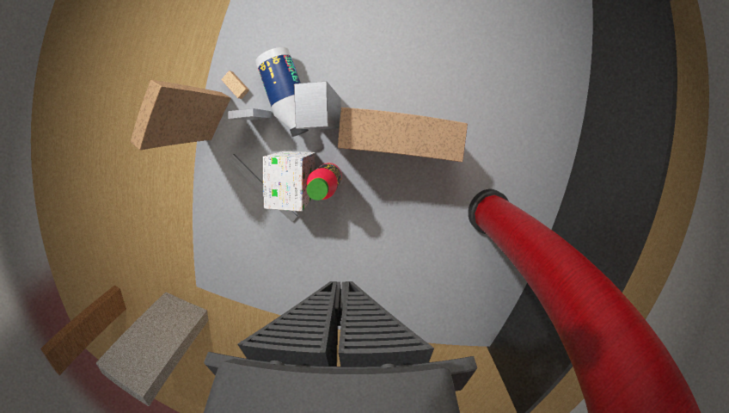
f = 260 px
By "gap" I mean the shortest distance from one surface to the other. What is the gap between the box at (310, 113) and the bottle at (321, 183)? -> 6.2 centimetres.
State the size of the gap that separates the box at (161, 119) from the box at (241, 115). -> 5.3 centimetres.
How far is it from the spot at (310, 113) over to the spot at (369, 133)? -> 8.2 centimetres.
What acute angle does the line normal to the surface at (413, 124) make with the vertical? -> 0°.
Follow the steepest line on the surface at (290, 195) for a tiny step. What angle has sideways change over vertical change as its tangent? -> 90°.
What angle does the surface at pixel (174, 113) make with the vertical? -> 0°.
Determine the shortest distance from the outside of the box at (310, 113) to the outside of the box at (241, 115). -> 9.0 centimetres.
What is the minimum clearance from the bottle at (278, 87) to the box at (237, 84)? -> 4.2 centimetres.
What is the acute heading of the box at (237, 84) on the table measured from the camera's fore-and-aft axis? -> 44°.
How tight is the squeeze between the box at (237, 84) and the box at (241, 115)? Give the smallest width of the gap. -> 3.4 centimetres.
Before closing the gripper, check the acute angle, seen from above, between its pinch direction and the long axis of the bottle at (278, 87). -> 71°.
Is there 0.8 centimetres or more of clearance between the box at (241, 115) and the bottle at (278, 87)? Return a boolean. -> True
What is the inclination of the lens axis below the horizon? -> 74°.
